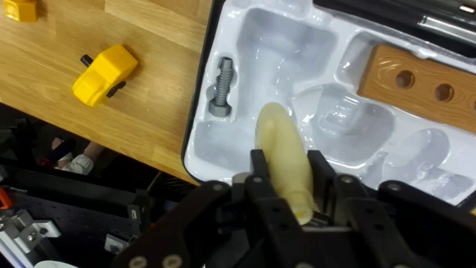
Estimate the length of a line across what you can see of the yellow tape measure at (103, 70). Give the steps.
True size ≈ 6.5 cm
Endpoints: (77, 97), (125, 49)
Size in pixels = sqrt((125 - 77)^2 + (97 - 49)^2) = 68 px
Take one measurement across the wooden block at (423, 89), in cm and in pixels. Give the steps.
True size ≈ 4.0 cm
Endpoints: (415, 115), (433, 61)
Size in pixels = sqrt((433 - 415)^2 + (115 - 61)^2) = 57 px
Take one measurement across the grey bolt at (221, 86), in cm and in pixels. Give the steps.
True size ≈ 5.1 cm
Endpoints: (219, 116), (223, 57)
Size in pixels = sqrt((223 - 219)^2 + (116 - 57)^2) = 59 px
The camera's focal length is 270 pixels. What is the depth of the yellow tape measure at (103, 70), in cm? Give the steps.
Distance from the camera = focal length * true size / size in pixels = 270 * 6.5 / 68 = 25.8 cm
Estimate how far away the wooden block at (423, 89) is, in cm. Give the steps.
Distance from the camera = focal length * true size / size in pixels = 270 * 4.0 / 57 = 18.9 cm
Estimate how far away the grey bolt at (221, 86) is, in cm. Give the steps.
Distance from the camera = focal length * true size / size in pixels = 270 * 5.1 / 59 = 23.3 cm
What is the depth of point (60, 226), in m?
0.429
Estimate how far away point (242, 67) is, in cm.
22.0
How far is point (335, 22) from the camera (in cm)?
19.0
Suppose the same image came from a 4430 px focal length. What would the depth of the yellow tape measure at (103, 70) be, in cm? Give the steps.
Distance from the camera = focal length * true size / size in pixels = 4430 * 6.5 / 68 = 423.5 cm
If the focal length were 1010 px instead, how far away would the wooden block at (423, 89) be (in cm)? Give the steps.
Distance from the camera = focal length * true size / size in pixels = 1010 * 4.0 / 57 = 70.9 cm
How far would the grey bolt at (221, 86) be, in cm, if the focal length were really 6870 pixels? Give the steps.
Distance from the camera = focal length * true size / size in pixels = 6870 * 5.1 / 59 = 593.8 cm
